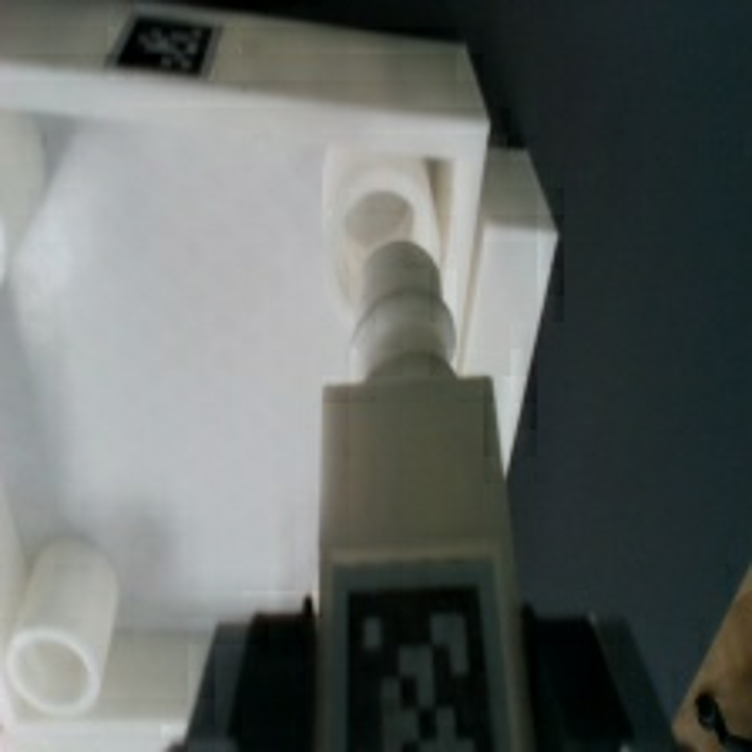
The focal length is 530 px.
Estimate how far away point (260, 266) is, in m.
0.176
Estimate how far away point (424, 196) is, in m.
0.142
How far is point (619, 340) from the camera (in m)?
0.202
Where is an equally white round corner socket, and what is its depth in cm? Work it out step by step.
Location: (370, 203)
Edge pixels: (325, 234), (435, 216)
Apparent size = sqrt((435 - 325)^2 + (234 - 216)^2) = 111 px
True size ≈ 3.0 cm
Depth = focal length * true size / apparent size = 530 * 3.0 / 111 = 14.3 cm
